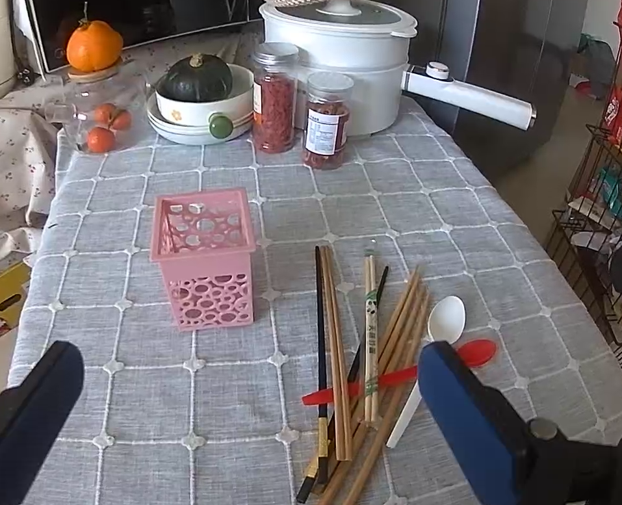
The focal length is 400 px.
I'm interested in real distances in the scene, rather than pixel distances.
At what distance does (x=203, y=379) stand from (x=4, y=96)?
0.585m

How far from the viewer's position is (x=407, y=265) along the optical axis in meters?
0.415

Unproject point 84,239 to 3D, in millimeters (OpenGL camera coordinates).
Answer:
(-252, 13, -395)

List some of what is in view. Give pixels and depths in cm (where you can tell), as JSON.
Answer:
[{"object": "white electric pot", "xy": [331, 64], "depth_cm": 47.6}, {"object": "pink perforated utensil holder", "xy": [205, 266], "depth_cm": 28.5}, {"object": "grey checked tablecloth", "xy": [169, 474], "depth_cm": 24.6}, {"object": "red spoon", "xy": [477, 352], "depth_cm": 33.6}, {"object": "squash", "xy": [201, 97], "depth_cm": 50.3}, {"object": "white spoon", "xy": [435, 336]}]

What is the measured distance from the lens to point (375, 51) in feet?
1.541

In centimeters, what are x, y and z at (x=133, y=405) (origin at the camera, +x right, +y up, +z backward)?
(-13.7, -12.5, -28.1)

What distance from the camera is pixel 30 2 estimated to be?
0.379m

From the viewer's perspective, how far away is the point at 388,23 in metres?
0.487

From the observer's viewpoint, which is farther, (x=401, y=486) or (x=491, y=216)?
(x=491, y=216)

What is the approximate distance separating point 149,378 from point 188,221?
139mm

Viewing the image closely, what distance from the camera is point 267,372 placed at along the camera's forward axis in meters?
0.318

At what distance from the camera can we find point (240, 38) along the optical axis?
68.9 centimetres

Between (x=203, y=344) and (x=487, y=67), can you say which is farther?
(x=487, y=67)

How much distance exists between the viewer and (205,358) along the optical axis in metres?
0.321

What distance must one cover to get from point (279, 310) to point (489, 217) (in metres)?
0.300

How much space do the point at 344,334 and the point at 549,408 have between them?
0.686 ft

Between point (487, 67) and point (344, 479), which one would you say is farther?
point (487, 67)

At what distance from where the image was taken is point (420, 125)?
62.3cm
